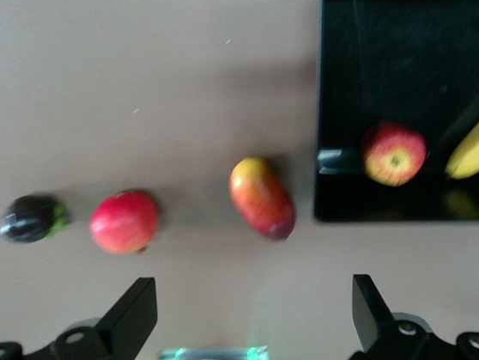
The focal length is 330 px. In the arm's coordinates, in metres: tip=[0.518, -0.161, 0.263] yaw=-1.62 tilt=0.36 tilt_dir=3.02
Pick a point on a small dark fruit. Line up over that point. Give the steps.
Small dark fruit: pixel (31, 217)
Where the gripper would land: (273, 112)
Gap right in the picture ≈ -0.319 m
Gap up in the picture ≈ -0.122 m
Picture right, in the arm's axes = (cos(yaw), sin(yaw)) = (cos(-1.62), sin(-1.62)) = (-0.049, -0.999)
Picture up, in the arm's axes = (-sin(yaw), cos(yaw)) = (0.999, -0.049)
Move = gap right · picture right + gap up · picture up = -0.319 · (-0.049, -0.999) + (-0.122) · (0.999, -0.049) = (-0.106, 0.325) m
New position = tip + move = (0.518, -0.161) + (-0.106, 0.325) = (0.412, 0.164) m
Distance to move = √((-0.106)² + 0.325²) = 0.342 m
Lined up already (within 0.02 m)? 0.342 ≥ 0.02, so no
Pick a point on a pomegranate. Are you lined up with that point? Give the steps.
Pomegranate: pixel (124, 221)
Where the gripper would land: (273, 112)
Gap right in the picture ≈ -0.187 m
Gap up in the picture ≈ -0.117 m
Picture right, in the arm's axes = (cos(yaw), sin(yaw)) = (cos(-1.62), sin(-1.62)) = (-0.049, -0.999)
Picture up, in the arm's axes = (-sin(yaw), cos(yaw)) = (0.999, -0.049)
Move = gap right · picture right + gap up · picture up = -0.187 · (-0.049, -0.999) + (-0.117) · (0.999, -0.049) = (-0.108, 0.193) m
New position = tip + move = (0.518, -0.161) + (-0.108, 0.193) = (0.410, 0.032) m
Distance to move = √((-0.108)² + 0.193²) = 0.221 m
Lined up (within 0.02 m)? 0.221 ≥ 0.02, so no
